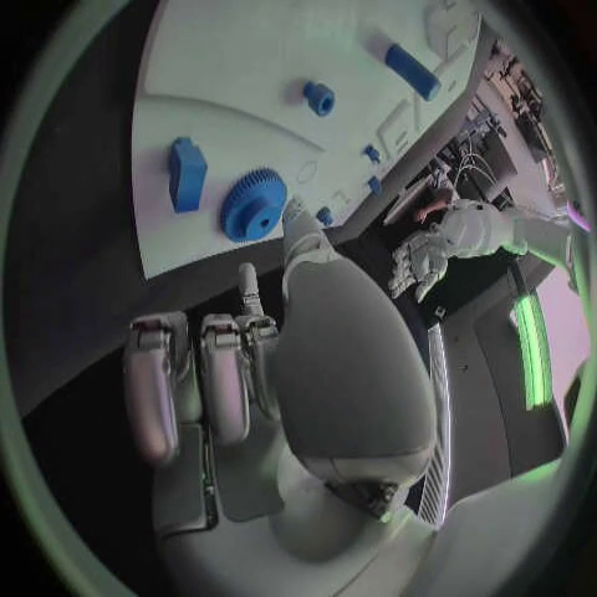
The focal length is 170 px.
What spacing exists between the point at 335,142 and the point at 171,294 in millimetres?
224

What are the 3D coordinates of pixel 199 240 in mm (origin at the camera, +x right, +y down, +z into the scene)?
(-87, -44, 139)

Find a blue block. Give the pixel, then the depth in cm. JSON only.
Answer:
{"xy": [187, 173], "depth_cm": 5.6}

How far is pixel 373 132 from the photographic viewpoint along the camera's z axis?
15.2cm

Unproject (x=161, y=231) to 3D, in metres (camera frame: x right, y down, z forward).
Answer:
(-0.097, -0.040, 0.097)

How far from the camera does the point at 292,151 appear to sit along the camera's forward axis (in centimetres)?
11.9

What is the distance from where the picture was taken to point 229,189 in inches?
4.51

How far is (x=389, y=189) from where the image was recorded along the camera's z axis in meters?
0.433

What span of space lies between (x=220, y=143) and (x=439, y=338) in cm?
284.3

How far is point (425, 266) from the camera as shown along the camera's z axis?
0.288 m

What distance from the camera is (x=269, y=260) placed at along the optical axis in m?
0.287

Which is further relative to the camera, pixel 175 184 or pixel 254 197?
pixel 254 197

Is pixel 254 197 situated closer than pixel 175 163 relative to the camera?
No

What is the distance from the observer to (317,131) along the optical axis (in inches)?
4.44

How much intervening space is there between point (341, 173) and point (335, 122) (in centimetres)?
9.0

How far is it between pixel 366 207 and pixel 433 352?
2.208 m

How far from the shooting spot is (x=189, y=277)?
0.577ft

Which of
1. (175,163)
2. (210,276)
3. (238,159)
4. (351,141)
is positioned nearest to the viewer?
(175,163)
